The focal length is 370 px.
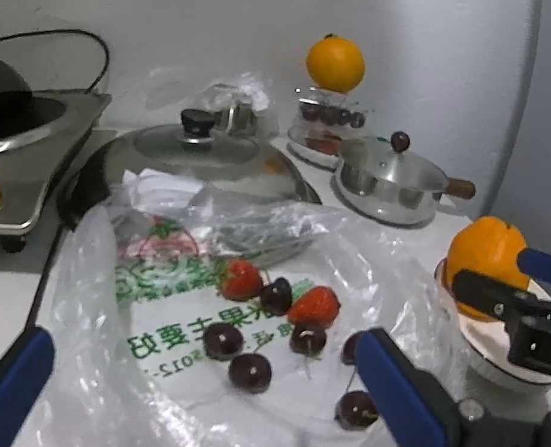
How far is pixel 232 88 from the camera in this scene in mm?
545

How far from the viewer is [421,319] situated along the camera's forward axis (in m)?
0.27

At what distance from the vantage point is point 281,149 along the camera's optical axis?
0.66 meters

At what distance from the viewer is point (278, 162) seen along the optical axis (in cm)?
44.3

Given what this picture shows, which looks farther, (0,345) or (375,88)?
(375,88)

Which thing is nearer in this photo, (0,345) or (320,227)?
(0,345)

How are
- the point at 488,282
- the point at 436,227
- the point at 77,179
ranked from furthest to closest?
the point at 436,227, the point at 77,179, the point at 488,282

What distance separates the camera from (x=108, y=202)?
0.26m

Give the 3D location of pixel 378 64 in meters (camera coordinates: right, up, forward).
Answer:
(0.222, 0.319, 0.685)

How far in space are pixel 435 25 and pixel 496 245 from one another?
1.944ft

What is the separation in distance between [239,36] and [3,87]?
16.25 inches

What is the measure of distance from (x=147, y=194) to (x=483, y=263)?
0.985 ft

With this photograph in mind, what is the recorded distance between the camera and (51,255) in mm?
300

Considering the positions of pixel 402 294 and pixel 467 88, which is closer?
pixel 402 294

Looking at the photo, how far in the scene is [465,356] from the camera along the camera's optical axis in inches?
9.55

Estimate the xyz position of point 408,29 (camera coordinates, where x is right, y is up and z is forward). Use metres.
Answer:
(0.294, 0.395, 0.655)

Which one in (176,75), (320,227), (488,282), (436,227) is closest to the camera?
(488,282)

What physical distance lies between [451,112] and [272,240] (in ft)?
2.23

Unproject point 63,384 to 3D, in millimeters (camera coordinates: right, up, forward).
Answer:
(-115, -92, 166)

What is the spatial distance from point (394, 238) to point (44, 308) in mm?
309

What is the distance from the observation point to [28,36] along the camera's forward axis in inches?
19.83

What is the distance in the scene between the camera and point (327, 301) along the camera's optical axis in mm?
282

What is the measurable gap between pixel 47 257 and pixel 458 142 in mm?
881
